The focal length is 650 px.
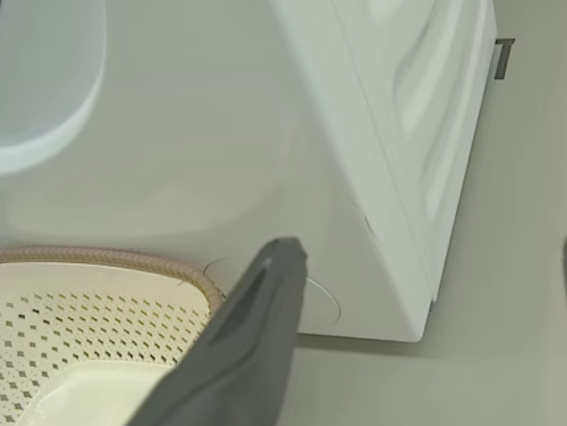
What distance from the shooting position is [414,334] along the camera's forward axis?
1.679 feet

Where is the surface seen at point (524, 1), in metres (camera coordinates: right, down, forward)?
(0.318, -0.282, 0.808)

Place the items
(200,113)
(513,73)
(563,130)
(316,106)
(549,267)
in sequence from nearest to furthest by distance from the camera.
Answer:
(316,106), (200,113), (549,267), (563,130), (513,73)

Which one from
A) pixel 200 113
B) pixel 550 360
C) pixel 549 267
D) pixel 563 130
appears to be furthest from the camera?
pixel 563 130

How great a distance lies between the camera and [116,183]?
1.544ft

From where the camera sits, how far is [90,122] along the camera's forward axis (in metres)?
0.424

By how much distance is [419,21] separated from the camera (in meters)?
0.486

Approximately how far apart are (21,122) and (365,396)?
32.6 cm

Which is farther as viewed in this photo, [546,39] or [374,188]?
[546,39]

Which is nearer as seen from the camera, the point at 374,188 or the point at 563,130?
the point at 374,188

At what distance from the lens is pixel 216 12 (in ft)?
1.038

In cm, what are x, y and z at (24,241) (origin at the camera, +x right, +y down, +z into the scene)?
(-20.6, 2.2, 59.4)

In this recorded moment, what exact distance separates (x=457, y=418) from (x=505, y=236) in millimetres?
180

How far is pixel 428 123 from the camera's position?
0.515 meters

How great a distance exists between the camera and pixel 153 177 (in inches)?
17.73

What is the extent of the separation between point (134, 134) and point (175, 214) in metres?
0.080

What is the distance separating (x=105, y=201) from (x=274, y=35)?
22.9 centimetres

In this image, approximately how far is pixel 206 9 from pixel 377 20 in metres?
0.136

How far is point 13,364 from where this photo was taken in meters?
0.657

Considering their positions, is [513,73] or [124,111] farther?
[513,73]

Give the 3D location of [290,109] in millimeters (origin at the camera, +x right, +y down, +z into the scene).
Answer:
(4, -55, 352)

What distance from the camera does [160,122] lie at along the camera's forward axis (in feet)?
1.315

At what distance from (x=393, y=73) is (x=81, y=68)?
193 mm
